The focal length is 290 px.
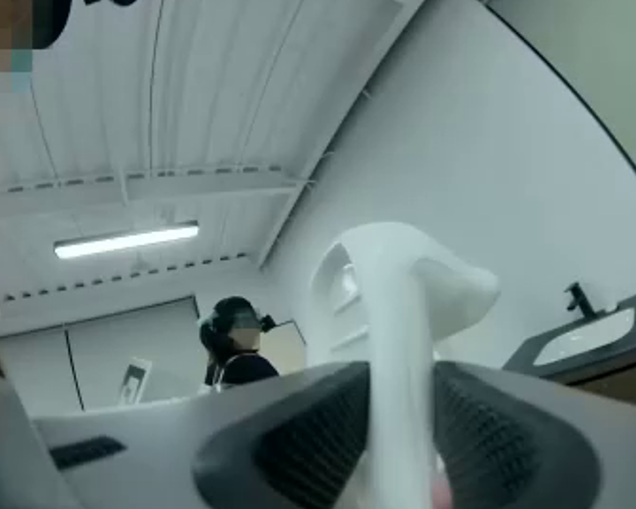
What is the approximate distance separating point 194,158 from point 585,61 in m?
2.657

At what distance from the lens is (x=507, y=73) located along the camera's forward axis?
1.020 meters

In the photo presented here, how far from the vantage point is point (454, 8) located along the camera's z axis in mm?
1165

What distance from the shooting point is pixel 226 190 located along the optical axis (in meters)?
2.423

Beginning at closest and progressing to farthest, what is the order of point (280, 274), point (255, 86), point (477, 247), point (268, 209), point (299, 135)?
point (477, 247), point (255, 86), point (299, 135), point (268, 209), point (280, 274)

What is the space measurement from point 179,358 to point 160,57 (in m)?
3.224

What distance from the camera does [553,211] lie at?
0.994 metres

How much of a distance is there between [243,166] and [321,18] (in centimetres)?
139.4

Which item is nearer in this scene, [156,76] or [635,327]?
[635,327]

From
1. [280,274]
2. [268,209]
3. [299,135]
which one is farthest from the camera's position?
[280,274]

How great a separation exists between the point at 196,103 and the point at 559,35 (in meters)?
2.217

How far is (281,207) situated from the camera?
10.165ft

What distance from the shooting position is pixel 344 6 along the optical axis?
1399 mm

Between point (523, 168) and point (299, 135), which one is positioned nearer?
point (523, 168)

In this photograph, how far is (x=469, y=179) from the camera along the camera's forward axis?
1.354 metres

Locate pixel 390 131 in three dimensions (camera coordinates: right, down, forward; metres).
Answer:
(0.466, -0.841, 1.810)

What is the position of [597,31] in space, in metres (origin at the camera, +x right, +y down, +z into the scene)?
(1.236, -1.050, 0.674)

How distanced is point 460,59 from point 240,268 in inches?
146.62

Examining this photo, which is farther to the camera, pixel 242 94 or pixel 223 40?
pixel 242 94

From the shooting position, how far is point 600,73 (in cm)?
73.1

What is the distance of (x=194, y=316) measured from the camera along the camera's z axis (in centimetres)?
381.6

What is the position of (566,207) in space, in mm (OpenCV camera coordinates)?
(1075, -183, 937)

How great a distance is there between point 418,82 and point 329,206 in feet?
4.477
